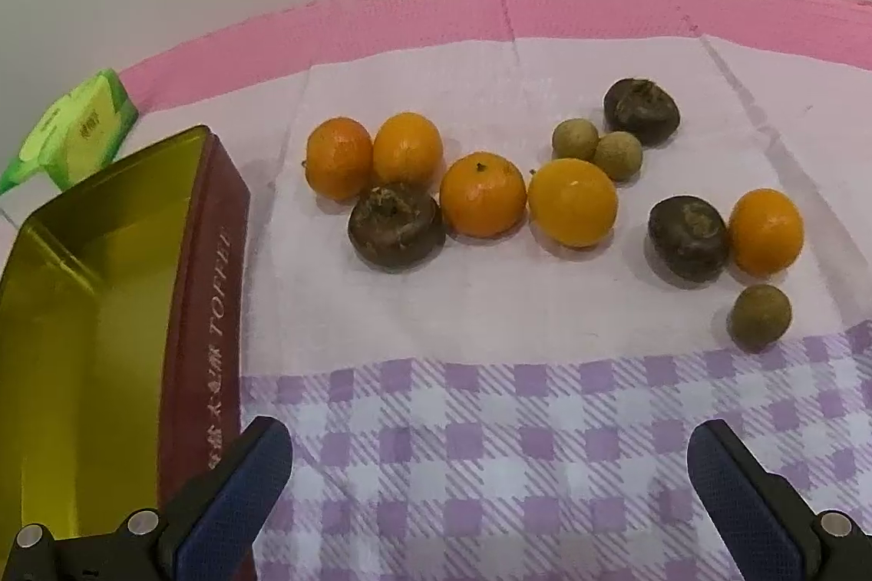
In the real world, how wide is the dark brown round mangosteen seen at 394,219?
4.0 cm

